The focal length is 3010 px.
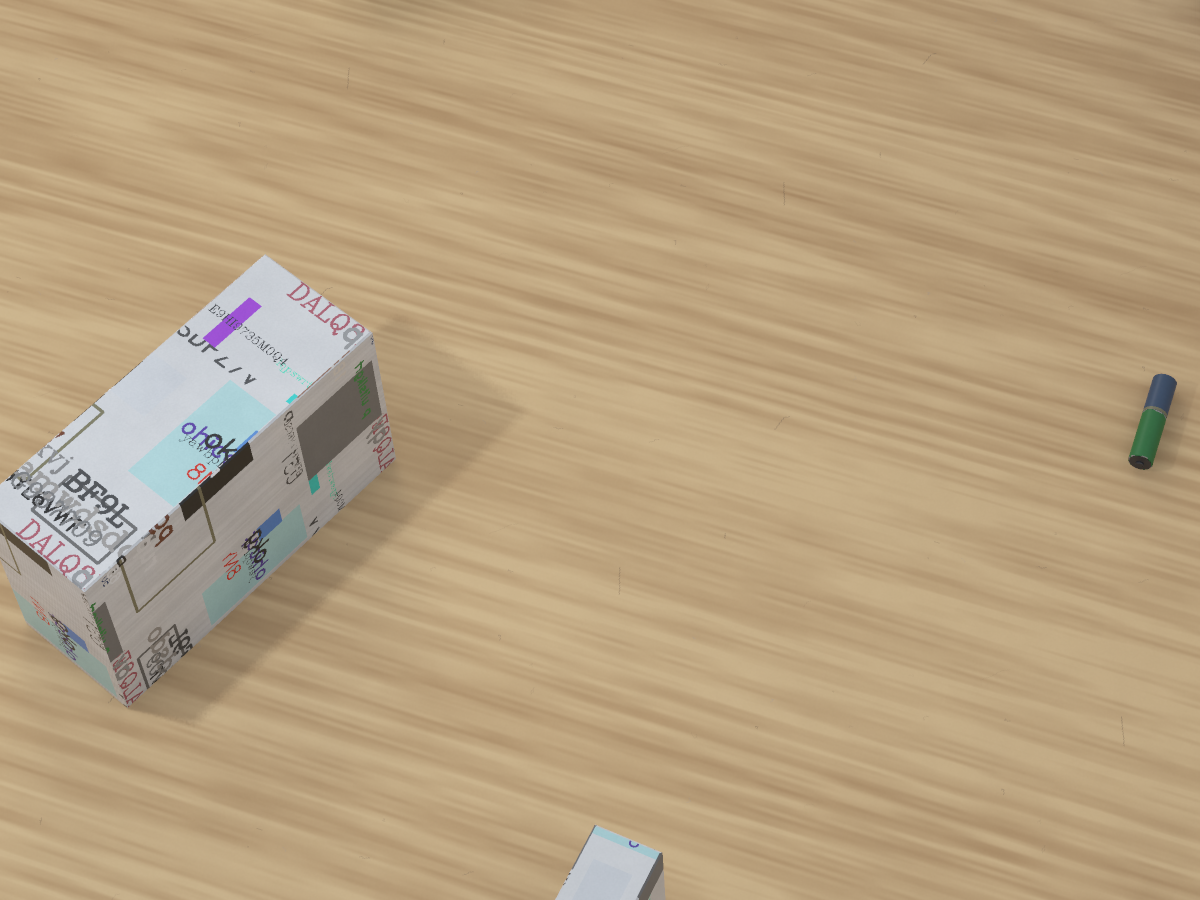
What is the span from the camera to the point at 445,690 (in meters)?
1.22

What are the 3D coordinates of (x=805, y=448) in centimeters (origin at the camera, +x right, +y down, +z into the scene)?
(8.8, -0.1, 128.0)

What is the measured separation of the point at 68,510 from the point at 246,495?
0.07 m

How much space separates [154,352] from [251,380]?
4.3 cm

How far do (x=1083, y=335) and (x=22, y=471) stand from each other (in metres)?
0.46

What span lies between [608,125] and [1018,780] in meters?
0.38

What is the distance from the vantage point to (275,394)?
1.19 metres

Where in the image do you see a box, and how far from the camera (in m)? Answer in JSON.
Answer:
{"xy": [194, 478], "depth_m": 1.172}

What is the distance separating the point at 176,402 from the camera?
3.913ft

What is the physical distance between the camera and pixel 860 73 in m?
1.39

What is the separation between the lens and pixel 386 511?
127.2cm

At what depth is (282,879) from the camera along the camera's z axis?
1.18 m

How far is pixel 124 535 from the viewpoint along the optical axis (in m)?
1.16

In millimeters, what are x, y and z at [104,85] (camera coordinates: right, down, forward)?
(-232, -171, 1408)

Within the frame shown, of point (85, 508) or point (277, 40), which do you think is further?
point (277, 40)

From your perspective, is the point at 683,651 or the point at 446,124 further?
the point at 446,124

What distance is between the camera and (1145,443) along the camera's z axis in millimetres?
1262

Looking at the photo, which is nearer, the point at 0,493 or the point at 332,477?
the point at 0,493
